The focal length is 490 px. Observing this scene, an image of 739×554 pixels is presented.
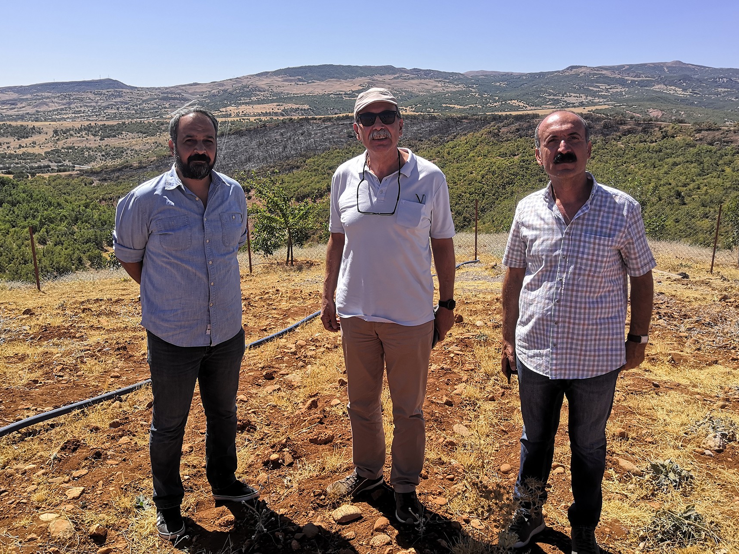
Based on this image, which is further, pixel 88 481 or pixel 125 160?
pixel 125 160

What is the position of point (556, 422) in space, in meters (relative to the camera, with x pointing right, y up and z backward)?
(0.82, -0.63, -2.13)

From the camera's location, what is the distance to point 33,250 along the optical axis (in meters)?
9.25

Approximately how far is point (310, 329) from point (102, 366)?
2.20 m

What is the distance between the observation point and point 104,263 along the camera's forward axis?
18.2 m

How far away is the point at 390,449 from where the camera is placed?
3265 mm

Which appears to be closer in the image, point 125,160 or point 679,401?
point 679,401

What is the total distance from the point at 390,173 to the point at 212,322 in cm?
106

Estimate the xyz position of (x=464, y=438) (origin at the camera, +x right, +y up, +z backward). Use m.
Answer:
(0.65, -1.09, -3.31)

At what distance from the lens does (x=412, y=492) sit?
242cm

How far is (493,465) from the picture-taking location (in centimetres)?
299

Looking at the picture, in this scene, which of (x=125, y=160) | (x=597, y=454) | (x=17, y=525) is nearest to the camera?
(x=597, y=454)

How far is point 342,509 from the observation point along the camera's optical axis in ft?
8.19

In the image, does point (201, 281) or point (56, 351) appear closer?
point (201, 281)

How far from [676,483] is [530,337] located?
1.54m

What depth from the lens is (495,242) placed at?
16.6m

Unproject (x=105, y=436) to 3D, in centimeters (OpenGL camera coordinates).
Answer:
(-183, -110, -341)

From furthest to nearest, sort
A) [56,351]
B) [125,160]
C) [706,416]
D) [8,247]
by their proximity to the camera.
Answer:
[125,160] → [8,247] → [56,351] → [706,416]

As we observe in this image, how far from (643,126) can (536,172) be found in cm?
1372

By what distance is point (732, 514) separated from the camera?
2486mm

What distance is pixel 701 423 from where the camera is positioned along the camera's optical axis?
133 inches

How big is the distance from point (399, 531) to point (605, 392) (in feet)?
3.88

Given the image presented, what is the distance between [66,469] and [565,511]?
291 centimetres
